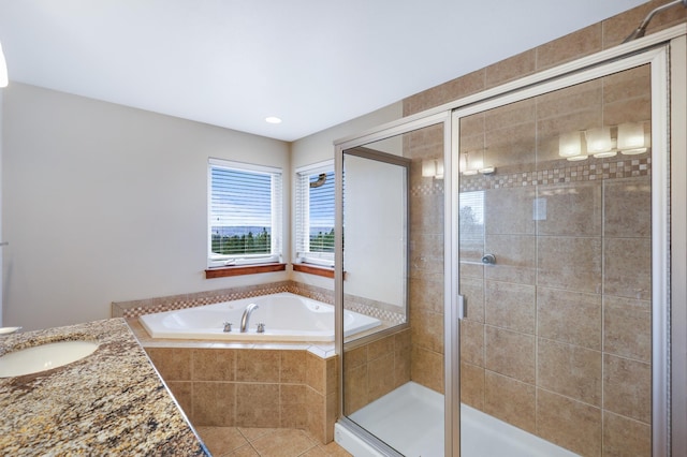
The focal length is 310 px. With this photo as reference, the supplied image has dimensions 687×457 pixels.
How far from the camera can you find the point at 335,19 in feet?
5.15

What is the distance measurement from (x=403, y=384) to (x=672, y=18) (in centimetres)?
249

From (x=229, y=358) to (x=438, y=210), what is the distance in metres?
1.70

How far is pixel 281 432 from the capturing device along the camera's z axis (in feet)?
6.72

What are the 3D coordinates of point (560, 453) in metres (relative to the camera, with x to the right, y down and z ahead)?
(1.23, 1.28, 1.79)

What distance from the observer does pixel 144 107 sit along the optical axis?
2.65 meters

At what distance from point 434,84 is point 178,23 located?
1626 millimetres

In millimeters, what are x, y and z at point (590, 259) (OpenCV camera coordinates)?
(1318, 163, 1677)

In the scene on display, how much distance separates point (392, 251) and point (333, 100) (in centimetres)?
130

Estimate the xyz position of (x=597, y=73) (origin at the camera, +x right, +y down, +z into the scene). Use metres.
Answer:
(0.89, -0.55, 1.11)

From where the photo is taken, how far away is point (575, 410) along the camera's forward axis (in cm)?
174

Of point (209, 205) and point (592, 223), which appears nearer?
point (592, 223)

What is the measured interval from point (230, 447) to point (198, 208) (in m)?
2.01

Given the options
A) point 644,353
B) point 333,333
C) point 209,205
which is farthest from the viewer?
point 209,205

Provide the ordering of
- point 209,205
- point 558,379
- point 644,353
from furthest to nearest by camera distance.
point 209,205, point 558,379, point 644,353

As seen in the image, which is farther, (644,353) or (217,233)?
(217,233)

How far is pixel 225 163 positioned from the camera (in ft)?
10.5

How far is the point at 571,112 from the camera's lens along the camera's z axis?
5.33 ft

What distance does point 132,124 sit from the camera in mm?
2643

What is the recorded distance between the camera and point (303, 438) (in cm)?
200

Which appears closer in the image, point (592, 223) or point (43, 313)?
point (592, 223)

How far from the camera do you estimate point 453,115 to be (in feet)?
4.88

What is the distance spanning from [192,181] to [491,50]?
262 centimetres
